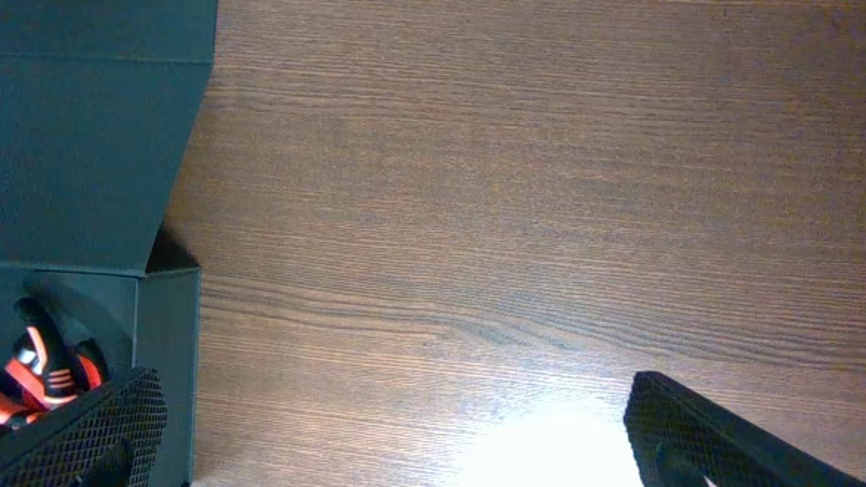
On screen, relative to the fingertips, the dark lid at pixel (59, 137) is higher.
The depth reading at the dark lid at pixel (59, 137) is 35.8cm.
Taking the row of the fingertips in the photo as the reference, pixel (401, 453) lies below it.
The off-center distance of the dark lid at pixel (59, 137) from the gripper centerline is 25.4cm to the left.
